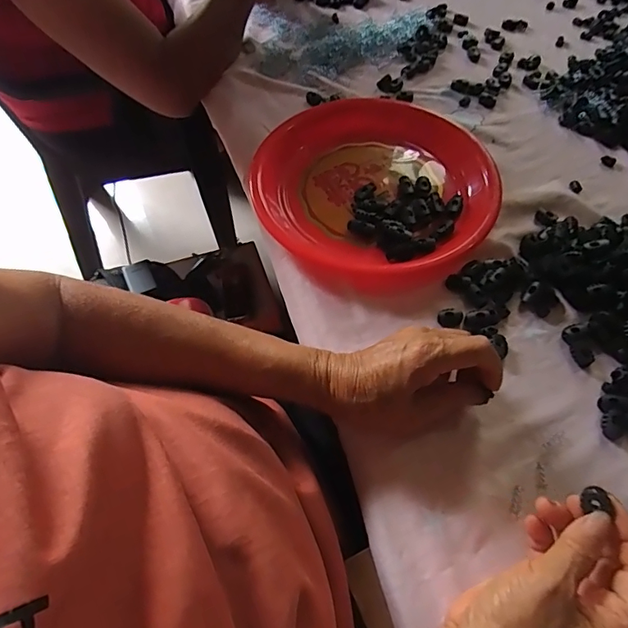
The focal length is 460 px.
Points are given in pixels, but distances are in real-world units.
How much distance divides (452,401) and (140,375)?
237mm

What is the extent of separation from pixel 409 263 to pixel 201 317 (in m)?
0.202

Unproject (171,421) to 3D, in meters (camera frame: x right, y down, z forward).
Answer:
(-0.091, 0.069, 0.296)

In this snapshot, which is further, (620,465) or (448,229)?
(448,229)

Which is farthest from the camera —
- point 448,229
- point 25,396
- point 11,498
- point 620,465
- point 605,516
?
point 448,229

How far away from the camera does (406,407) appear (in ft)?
1.139

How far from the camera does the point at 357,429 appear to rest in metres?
0.357

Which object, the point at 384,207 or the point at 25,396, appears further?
the point at 384,207

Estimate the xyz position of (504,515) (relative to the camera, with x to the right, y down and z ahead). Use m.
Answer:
(0.141, 0.149, 0.344)

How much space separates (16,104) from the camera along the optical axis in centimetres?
69.3

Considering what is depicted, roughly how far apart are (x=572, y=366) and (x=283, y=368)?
254 mm

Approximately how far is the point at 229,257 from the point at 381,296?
0.529 meters

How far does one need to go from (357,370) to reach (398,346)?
0.116ft

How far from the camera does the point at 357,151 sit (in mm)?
539

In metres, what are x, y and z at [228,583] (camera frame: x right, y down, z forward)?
(-0.045, 0.142, 0.245)

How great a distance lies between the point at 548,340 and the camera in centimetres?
41.8

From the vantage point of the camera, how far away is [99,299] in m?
0.339

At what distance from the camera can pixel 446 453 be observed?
0.369 meters

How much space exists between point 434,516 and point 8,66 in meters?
0.754

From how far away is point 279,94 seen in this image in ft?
1.965

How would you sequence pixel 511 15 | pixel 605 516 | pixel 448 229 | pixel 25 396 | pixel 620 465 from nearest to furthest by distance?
1. pixel 25 396
2. pixel 605 516
3. pixel 620 465
4. pixel 448 229
5. pixel 511 15

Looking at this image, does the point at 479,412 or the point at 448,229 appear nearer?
the point at 479,412

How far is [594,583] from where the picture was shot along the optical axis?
28.3 cm
